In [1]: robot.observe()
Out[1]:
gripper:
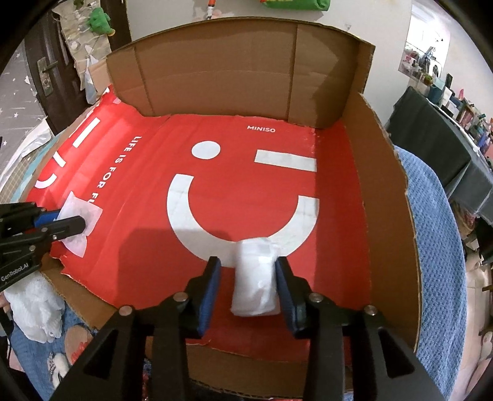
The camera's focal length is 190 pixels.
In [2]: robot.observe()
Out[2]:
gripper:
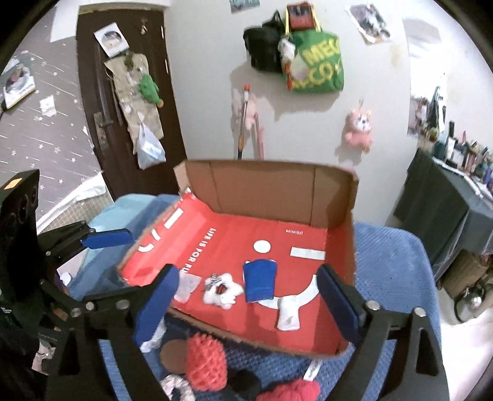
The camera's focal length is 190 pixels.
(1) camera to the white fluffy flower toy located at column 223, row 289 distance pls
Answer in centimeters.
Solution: I'd estimate 27.4 cm.
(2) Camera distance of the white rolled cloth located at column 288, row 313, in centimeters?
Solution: Maybe 22.5 cm.
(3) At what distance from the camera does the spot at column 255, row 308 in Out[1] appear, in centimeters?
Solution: That's 9.7 cm.
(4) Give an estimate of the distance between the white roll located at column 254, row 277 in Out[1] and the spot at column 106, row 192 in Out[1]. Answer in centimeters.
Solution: They're about 18.4 cm apart.
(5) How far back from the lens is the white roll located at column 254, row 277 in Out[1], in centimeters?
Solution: 10.7 cm.
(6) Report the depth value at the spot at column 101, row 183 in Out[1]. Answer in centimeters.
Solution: Estimated at 17.7 cm.
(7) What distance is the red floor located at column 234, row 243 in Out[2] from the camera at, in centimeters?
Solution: It's about 36.8 cm away.
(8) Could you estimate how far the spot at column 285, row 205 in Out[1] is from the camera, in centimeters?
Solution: Somewhere near 15.9 cm.
